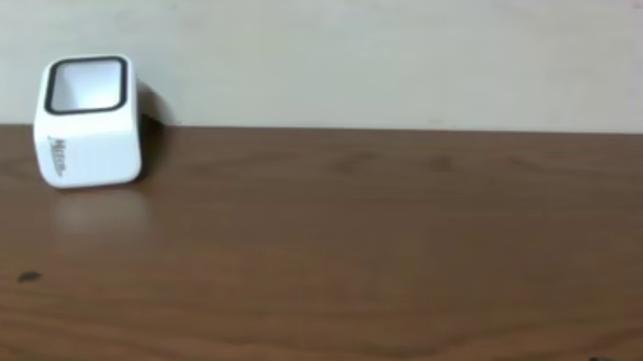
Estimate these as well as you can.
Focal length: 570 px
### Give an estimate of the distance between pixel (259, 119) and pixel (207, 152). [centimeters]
Approx. 8.3 centimeters

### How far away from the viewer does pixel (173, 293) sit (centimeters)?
Approx. 36.9 centimeters

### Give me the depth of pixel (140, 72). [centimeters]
Approx. 59.7 centimeters

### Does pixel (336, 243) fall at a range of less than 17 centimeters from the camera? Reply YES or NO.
NO

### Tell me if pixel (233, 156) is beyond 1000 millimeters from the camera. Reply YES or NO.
NO

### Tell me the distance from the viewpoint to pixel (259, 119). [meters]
Approx. 0.620 meters

